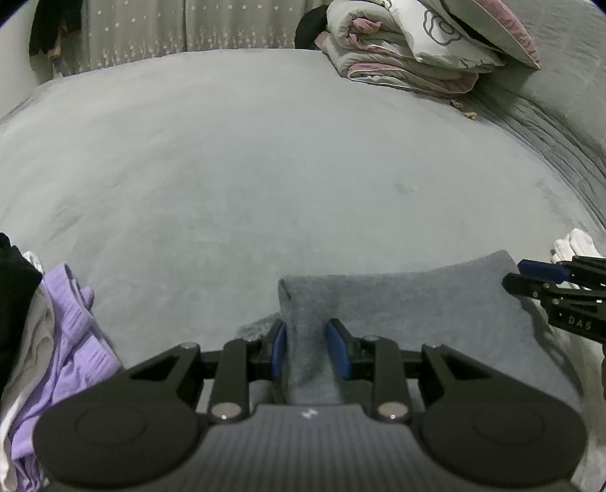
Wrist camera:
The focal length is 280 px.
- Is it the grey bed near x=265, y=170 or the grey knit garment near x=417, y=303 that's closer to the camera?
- The grey knit garment.
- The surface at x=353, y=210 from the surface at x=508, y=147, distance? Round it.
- 23 inches.
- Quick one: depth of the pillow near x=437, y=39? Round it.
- 22 inches.
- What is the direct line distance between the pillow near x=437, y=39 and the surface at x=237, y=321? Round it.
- 35 inches.
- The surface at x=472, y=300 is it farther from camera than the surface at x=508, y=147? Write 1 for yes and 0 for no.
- 0
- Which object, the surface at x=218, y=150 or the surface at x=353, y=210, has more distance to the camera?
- The surface at x=218, y=150.
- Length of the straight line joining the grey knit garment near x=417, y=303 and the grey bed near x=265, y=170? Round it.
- 9 inches.
